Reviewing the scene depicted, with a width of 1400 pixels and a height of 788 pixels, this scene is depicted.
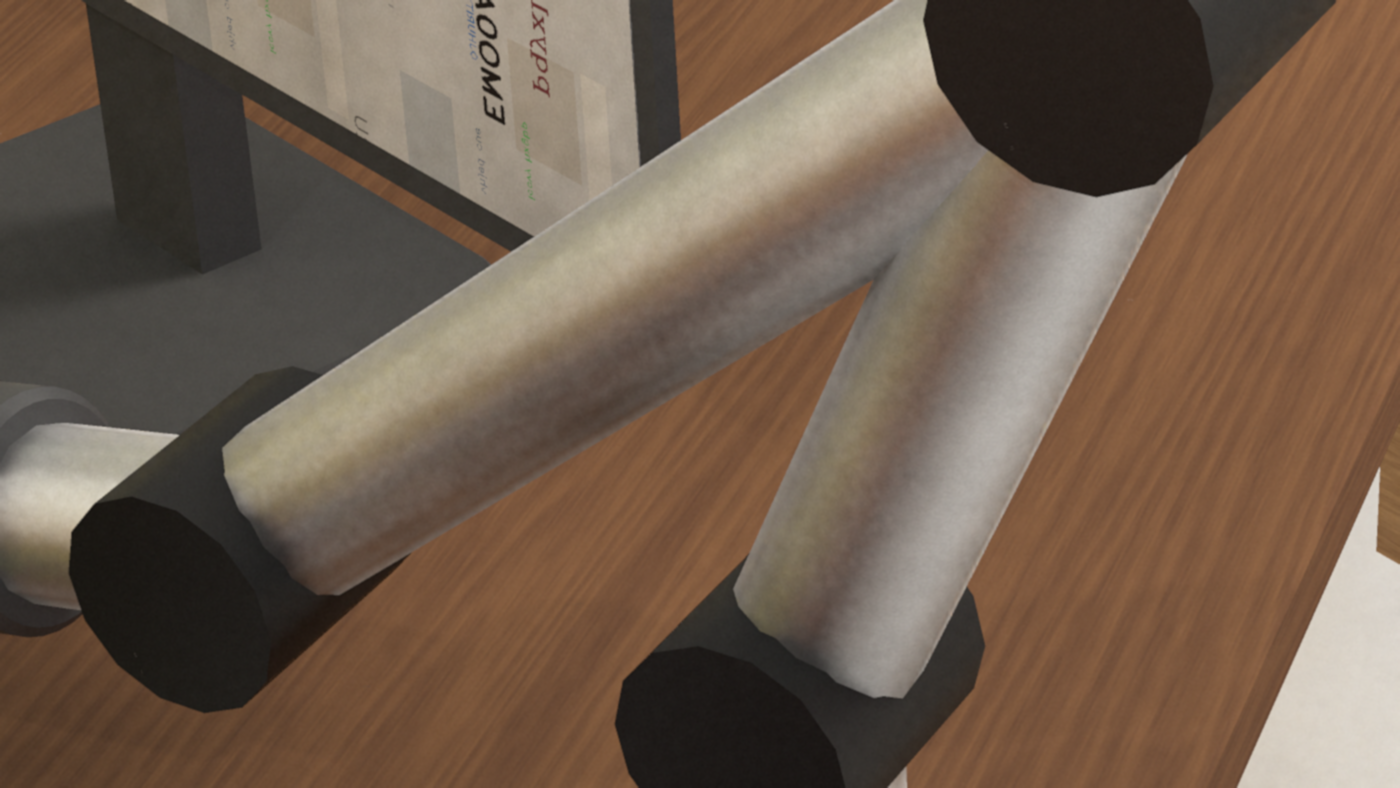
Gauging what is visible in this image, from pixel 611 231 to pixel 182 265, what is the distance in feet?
1.759

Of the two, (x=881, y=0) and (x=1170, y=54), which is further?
(x=881, y=0)

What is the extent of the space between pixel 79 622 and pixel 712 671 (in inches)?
14.58

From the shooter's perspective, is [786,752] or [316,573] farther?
[316,573]

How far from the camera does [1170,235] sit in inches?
55.39

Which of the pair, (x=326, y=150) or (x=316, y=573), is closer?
(x=316, y=573)

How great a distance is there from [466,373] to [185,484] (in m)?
0.102

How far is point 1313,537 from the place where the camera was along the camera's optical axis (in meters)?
1.244

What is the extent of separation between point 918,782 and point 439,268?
327mm

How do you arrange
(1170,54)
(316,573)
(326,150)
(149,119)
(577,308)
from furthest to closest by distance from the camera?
(326,150) → (149,119) → (316,573) → (577,308) → (1170,54)

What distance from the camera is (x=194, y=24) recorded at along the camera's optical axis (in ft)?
4.299

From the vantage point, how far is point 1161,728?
116.4 centimetres

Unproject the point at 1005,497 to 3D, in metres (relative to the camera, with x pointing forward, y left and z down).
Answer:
(0.892, -0.068, 0.023)

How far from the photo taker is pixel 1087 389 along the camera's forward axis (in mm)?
1323

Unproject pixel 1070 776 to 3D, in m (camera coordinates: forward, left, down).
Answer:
(1.147, -0.106, 0.109)

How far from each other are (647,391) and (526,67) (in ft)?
0.882

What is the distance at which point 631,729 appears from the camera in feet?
3.105

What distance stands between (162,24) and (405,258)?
0.128m

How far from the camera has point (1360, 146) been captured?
4.773ft

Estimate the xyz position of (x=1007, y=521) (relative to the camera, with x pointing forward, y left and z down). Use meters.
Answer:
(1.260, -0.097, 0.040)

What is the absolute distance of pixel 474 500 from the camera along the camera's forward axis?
95.8cm

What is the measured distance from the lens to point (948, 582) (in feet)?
2.974

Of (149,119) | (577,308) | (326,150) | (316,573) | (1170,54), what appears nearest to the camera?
(1170,54)
